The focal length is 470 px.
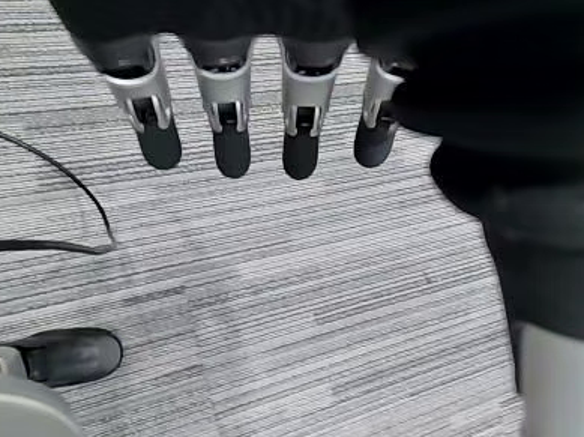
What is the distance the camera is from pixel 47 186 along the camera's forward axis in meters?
0.58

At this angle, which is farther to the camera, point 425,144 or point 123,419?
point 425,144

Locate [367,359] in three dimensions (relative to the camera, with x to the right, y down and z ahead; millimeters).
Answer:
(114, 215, 689)

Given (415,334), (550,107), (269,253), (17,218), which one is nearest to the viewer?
(550,107)

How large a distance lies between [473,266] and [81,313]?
60.7cm

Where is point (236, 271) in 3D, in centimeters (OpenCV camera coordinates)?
(-7.8, 7.3, 64.4)

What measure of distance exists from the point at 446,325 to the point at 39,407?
0.65 m

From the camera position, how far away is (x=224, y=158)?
0.625 ft

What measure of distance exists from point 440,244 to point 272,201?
29.4 centimetres

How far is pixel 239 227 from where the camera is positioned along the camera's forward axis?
65.6cm

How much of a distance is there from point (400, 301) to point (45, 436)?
58.0 centimetres

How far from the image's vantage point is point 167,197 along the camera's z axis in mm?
629

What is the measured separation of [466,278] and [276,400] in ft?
1.24

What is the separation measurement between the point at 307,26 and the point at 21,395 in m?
0.22

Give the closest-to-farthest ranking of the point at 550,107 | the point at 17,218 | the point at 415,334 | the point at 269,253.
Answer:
the point at 550,107 < the point at 17,218 < the point at 269,253 < the point at 415,334

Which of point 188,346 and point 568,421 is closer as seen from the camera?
point 568,421

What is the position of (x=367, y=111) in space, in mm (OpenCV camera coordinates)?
(23, -33, 151)

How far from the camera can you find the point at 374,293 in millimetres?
711

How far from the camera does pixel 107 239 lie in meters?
0.59

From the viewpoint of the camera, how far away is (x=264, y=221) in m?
0.67

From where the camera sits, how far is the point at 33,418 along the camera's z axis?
22.1cm

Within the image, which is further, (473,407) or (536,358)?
(473,407)

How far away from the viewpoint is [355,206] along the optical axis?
0.72 meters
